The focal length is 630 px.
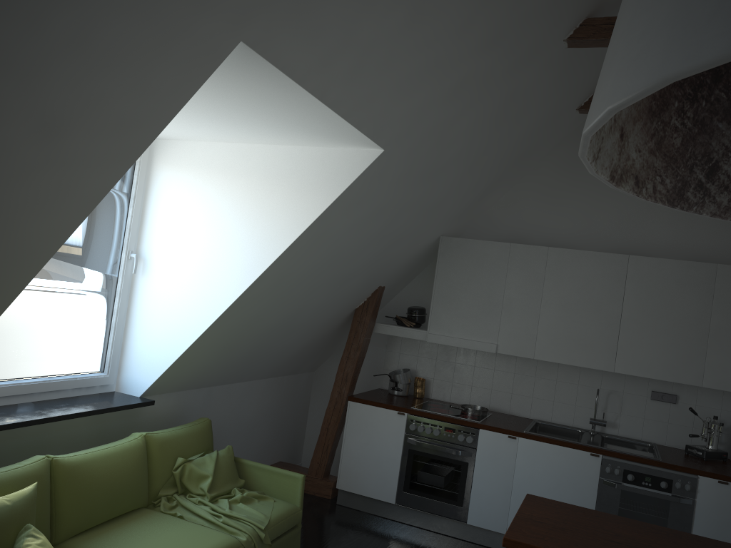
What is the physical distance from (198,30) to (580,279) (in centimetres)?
378

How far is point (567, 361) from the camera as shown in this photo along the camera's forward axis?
4943mm

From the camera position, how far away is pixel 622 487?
4433 millimetres

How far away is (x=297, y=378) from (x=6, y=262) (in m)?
3.86

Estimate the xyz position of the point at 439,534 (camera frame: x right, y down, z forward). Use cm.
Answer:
(58, 204, 495)

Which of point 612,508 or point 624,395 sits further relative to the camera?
point 624,395

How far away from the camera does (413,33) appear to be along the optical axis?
9.11ft

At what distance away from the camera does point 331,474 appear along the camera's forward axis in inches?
240

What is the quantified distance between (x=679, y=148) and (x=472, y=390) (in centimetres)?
510

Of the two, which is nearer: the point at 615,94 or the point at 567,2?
the point at 615,94

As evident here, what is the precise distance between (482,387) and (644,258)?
1760mm

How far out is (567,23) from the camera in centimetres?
372

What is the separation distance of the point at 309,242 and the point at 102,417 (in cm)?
158

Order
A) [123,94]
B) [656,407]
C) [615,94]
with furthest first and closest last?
[656,407] → [123,94] → [615,94]

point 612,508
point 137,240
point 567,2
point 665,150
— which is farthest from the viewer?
point 612,508

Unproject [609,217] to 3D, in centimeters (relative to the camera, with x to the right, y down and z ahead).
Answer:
(206, -47, 535)

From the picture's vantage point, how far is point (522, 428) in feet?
16.2

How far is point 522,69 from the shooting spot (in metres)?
3.82

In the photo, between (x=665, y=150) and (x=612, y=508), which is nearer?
(x=665, y=150)

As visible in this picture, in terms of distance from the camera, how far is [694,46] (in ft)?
1.18

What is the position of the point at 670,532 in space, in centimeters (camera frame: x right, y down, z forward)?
(138, 117, 286)

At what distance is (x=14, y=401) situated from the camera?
336 cm

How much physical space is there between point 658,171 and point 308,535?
440 cm
